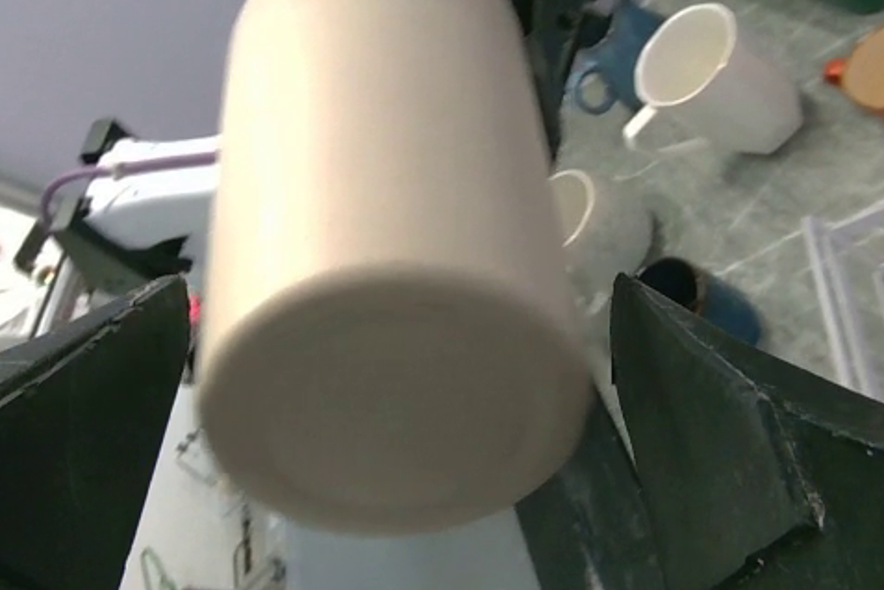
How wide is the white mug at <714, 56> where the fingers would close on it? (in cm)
10.7 cm.
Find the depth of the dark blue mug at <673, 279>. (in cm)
51.5 cm.
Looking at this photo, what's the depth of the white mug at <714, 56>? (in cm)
54.2 cm.
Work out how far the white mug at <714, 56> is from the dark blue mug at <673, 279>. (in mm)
170 mm.
